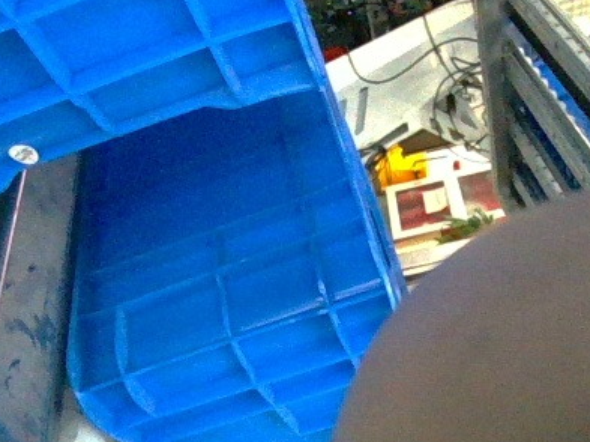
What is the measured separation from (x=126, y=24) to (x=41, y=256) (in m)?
0.13

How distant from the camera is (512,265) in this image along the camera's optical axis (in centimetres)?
8.0

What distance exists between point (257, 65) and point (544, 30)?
81.5cm

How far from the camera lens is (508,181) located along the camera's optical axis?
4.035 ft

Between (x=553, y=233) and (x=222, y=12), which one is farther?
(x=222, y=12)

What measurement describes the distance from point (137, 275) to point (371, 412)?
0.810 feet

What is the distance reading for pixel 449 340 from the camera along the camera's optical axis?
3.07 inches

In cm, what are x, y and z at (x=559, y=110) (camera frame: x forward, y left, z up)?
(92.8, -41.1, 17.3)

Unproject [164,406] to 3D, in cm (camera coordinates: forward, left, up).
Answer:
(28.8, 6.2, -8.9)

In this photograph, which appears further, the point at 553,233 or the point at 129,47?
the point at 129,47

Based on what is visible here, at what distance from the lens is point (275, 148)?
1.124 feet

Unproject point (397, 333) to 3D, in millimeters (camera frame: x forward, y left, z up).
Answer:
(89, -15, -17)

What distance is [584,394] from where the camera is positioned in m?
0.06

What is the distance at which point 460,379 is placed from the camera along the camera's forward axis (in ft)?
0.24

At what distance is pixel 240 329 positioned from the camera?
27.5 centimetres

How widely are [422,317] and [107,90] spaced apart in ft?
0.51

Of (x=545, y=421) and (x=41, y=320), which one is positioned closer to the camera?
(x=545, y=421)

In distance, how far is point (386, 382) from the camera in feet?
0.27

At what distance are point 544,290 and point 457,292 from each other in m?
0.01

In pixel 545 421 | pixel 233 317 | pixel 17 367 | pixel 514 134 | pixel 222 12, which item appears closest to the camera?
pixel 545 421

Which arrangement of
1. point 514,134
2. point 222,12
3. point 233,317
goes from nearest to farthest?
point 222,12 < point 233,317 < point 514,134

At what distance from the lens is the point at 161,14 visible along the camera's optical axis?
0.619 ft

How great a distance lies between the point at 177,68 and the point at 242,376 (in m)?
0.15
